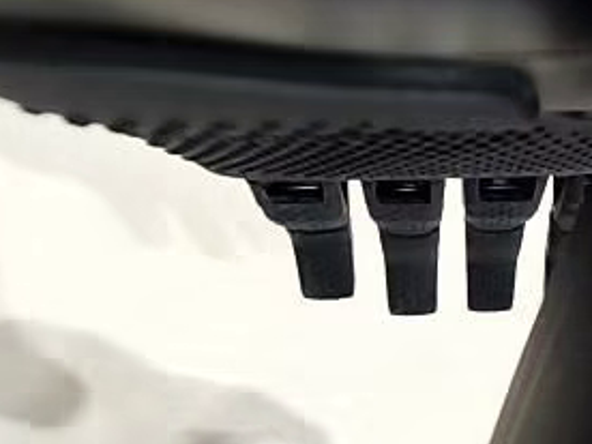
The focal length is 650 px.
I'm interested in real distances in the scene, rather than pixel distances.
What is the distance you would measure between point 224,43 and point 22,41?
0.018m

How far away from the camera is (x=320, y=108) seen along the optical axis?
72mm

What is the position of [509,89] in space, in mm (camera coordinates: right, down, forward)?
(21, -13, 61)

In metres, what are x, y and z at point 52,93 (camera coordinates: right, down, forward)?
(-0.023, -0.013, 0.073)

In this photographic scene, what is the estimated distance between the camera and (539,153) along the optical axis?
0.085 m

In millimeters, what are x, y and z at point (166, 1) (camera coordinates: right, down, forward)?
(-10, -18, 60)

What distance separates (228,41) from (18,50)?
1.9 centimetres

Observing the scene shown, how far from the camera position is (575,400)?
6.2 cm

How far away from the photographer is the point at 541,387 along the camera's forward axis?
69 millimetres

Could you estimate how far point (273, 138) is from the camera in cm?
8.6

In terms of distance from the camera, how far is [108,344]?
23.3cm

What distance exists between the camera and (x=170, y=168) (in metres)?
0.253

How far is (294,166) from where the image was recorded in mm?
100

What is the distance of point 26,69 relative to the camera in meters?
0.069

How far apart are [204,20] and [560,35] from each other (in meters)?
0.031
